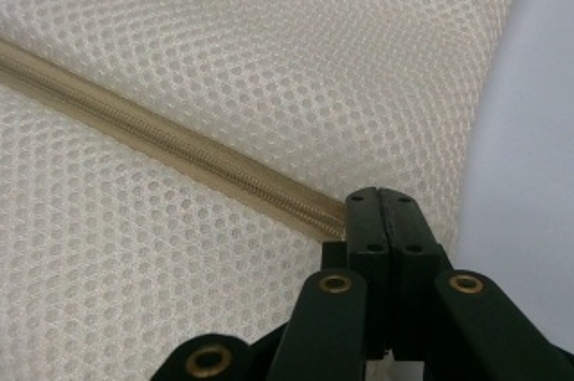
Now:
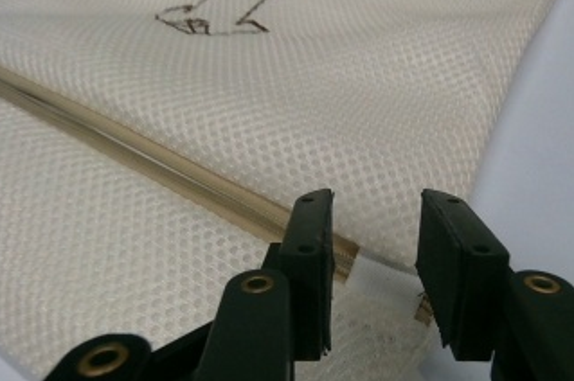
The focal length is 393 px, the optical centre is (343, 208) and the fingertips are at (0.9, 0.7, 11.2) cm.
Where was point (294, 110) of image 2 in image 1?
[291, 44]
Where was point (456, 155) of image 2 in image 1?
[455, 99]
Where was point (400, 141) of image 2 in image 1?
[392, 81]
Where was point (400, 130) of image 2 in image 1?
[396, 69]
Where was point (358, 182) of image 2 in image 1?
[346, 132]
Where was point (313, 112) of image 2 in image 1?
[314, 46]
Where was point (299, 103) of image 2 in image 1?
[297, 33]
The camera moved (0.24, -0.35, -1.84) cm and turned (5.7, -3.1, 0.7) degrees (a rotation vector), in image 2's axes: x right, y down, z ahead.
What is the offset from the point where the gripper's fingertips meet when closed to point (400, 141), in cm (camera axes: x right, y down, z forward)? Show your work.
In image 1: (392, 81)
Lens distortion: small
Without the rotation = (392, 81) rotated by (-5.7, 3.1, -0.7) degrees = (411, 121)
Disparity in y = 121 - 141 = -20 px
Pixels from centre = 121 - 208 = -87 px
Depth = (focal length * move down - pixels from centre * move ahead) / disparity = (393 * (-0.35) - (-87) * (-1.84)) / (-20) = (-137.55 - 160.08) / (-20) = -297.63 / (-20) = 14.9 cm
Right of the camera = (x - centre x) * depth / focal length = (400 - 343) * 14.9 / 393 = 2.2 cm
Down from the camera = (y - centre y) * depth / focal length = (141 - 208) * 14.9 / 393 = -2.5 cm
From the fingertips = (right, down, depth) - fingertips = (2.2, -2.5, 14.9) - (0.9, 0.7, 11.2) = (1.3, -3.2, 3.7) cm
Would the fingertips close on that exact spot? no
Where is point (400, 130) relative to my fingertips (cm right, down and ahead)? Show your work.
In image 1: (396, 69)
Lens distortion: small
Without the rotation = (396, 69) rotated by (-5.7, 3.1, -0.7) degrees = (415, 110)
Disparity in y = 110 - 130 = -20 px
Pixels from centre = 110 - 208 = -98 px
Depth = (focal length * move down - pixels from centre * move ahead) / disparity = (393 * (-0.35) - (-98) * (-1.84)) / (-20) = (-137.55 - 180.32) / (-20) = -317.87 / (-20) = 15.9 cm
Right of the camera = (x - centre x) * depth / focal length = (400 - 343) * 15.9 / 393 = 2.3 cm
Down from the camera = (y - centre y) * depth / focal length = (130 - 208) * 15.9 / 393 = -3.2 cm
From the fingertips = (right, down, depth) - fingertips = (2.3, -3.2, 15.9) - (0.9, 0.7, 11.2) = (1.4, -3.9, 4.7) cm
Would the fingertips close on that exact spot? no
